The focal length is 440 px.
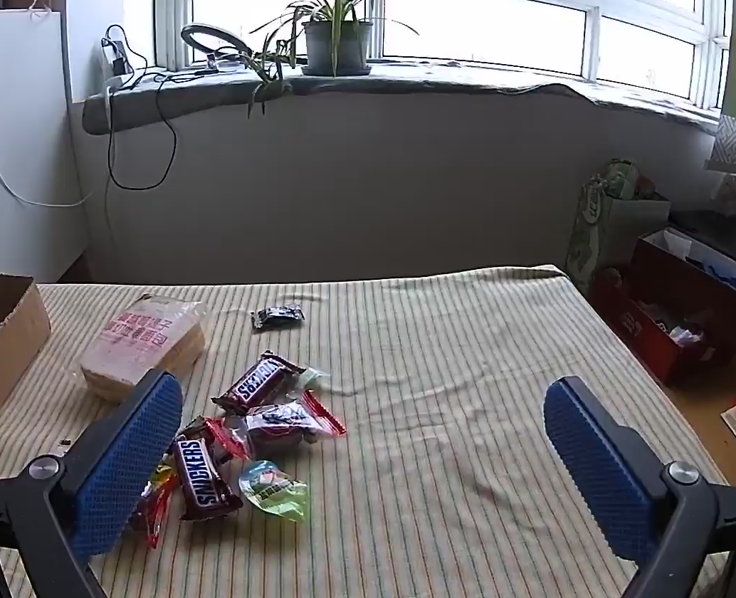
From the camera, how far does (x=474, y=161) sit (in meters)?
0.839

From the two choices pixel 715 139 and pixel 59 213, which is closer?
pixel 59 213

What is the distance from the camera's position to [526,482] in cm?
27.8

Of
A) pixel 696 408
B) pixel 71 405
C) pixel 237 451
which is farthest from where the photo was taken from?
pixel 696 408

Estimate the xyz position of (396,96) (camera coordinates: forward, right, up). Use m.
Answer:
(0.758, 0.056, 0.377)

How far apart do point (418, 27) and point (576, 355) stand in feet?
4.648

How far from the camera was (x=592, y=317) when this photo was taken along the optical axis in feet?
1.445

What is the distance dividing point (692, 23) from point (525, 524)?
2246 mm

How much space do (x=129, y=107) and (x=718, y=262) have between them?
1.282m

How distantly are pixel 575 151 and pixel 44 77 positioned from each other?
3.653 ft

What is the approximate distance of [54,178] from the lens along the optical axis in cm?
67.8

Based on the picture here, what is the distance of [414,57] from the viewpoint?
1.416m

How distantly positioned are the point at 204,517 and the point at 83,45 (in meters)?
0.952

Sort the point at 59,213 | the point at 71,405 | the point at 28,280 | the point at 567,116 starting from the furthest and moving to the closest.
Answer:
1. the point at 567,116
2. the point at 59,213
3. the point at 28,280
4. the point at 71,405

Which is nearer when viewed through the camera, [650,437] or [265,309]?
[650,437]

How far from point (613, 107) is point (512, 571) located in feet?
3.085

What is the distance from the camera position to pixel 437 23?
1.352m

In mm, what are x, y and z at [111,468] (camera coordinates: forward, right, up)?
(73, -51, -36)

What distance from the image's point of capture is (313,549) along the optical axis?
0.237 meters

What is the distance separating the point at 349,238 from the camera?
2.930 feet

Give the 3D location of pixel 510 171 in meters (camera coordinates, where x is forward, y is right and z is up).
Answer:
(0.860, 0.302, 0.263)

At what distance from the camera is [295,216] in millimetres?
855

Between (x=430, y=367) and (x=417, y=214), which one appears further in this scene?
(x=417, y=214)
